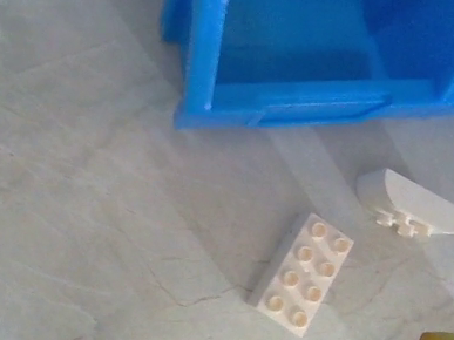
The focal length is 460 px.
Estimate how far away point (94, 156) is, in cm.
26.1
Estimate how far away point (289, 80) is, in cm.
28.9
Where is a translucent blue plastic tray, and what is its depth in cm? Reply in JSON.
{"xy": [311, 12], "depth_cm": 29.7}
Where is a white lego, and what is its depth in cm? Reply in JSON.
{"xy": [291, 291], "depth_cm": 25.5}
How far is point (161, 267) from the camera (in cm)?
26.1
